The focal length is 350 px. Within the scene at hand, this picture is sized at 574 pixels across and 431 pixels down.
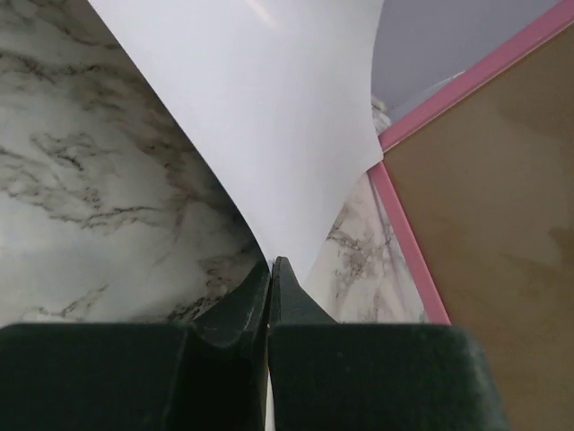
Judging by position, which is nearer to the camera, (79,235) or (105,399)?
(105,399)

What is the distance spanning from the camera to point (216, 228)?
202 millimetres

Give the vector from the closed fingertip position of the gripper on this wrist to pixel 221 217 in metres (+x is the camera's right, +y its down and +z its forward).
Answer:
(-0.034, -0.020, 0.059)

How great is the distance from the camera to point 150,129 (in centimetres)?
18.3

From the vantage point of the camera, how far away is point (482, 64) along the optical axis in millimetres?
381

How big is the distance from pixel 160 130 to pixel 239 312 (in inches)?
5.41

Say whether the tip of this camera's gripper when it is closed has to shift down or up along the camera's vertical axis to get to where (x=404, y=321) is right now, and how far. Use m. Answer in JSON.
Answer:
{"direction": "down", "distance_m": 0.102}

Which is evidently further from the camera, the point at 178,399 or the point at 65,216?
the point at 65,216

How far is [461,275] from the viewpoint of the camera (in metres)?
0.424

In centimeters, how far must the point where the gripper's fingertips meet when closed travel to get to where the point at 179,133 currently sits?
10.2

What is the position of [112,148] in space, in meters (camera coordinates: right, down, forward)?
(-0.082, -0.033, 0.162)

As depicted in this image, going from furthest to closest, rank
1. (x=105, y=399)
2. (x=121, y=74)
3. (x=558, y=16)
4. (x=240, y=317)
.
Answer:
(x=558, y=16), (x=121, y=74), (x=240, y=317), (x=105, y=399)

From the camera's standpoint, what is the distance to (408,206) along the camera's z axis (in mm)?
455

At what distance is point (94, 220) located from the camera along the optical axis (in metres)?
0.144

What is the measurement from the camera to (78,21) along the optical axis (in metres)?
0.166

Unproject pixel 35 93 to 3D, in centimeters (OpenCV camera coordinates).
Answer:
(-10.2, -5.1, 13.9)

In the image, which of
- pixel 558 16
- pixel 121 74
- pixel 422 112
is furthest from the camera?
pixel 422 112

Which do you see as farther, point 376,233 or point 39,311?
point 376,233

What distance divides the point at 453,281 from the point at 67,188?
42.1cm

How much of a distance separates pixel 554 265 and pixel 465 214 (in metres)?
0.101

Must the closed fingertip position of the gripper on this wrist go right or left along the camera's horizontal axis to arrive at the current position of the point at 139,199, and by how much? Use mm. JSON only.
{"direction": "left", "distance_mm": 64}

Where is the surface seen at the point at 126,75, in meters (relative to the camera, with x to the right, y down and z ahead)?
(-0.085, -0.075, 0.181)

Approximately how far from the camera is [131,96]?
0.589ft

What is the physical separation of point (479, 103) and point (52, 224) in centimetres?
41.3

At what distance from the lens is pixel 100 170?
15.3 centimetres

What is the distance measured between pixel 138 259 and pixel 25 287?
0.044 meters
